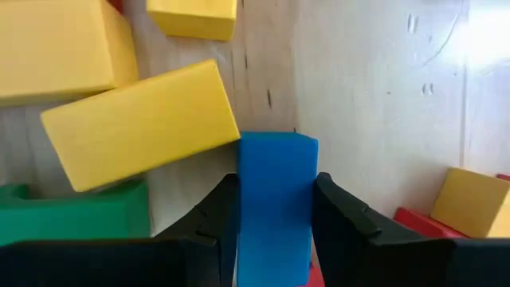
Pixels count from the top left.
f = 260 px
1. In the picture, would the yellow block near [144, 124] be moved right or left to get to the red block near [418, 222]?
Right.
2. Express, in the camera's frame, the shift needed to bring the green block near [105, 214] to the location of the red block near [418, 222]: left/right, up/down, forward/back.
134 mm right; 12 mm down; 29 mm forward.
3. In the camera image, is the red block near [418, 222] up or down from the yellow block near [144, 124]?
Down.
